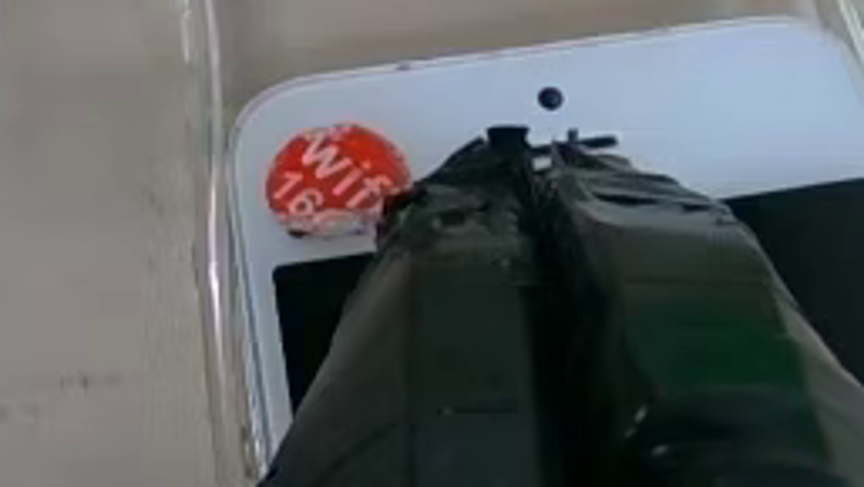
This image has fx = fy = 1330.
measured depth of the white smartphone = 10.7 cm.
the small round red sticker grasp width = 1.1 cm.
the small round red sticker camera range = 10.1 cm.
